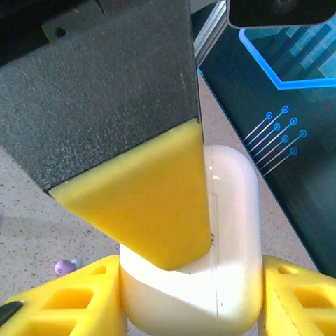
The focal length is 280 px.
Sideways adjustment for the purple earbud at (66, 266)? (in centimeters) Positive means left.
13.5

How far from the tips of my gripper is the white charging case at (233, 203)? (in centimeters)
3.3

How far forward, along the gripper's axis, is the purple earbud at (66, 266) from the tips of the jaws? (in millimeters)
151

